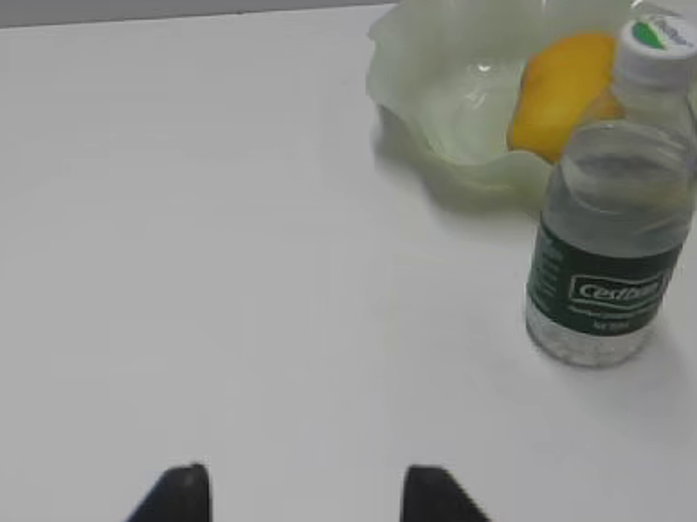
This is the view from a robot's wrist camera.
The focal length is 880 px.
the bottle - width - 5.8 cm.
the bottle z distance from camera - 36.2 cm.
